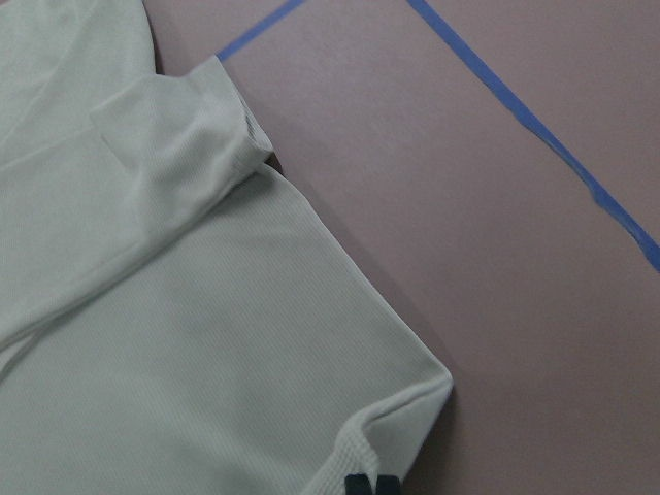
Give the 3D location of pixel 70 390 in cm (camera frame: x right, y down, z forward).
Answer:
(-17.8, 9.8, 32.4)

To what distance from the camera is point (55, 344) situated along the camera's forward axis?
34.0cm

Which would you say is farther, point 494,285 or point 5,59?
point 5,59

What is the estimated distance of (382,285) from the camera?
0.299m

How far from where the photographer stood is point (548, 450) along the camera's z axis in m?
0.254

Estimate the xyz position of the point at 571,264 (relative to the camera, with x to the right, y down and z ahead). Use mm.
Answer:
(139, 11, 276)

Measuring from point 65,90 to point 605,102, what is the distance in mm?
413

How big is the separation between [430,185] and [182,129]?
195 mm

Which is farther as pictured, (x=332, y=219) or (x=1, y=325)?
(x=1, y=325)

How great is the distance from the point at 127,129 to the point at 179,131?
0.142 feet

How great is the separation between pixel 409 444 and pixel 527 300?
0.108 m

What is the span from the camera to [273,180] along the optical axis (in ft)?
1.105

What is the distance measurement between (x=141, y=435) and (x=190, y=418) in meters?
0.034

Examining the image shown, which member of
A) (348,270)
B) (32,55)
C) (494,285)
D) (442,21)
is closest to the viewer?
(494,285)

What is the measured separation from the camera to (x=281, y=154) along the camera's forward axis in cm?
34.2

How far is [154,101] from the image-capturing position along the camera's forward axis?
0.366 metres

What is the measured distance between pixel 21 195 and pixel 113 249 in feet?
0.343

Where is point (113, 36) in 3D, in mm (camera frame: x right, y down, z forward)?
(-187, -180, 410)

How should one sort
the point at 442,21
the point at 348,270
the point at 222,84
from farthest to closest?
the point at 222,84, the point at 442,21, the point at 348,270

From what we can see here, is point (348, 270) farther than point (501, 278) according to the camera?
Yes

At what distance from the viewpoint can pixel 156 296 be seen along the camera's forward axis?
32.9 cm

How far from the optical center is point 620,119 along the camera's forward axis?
0.291 meters

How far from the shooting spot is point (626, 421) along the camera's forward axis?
0.249 m
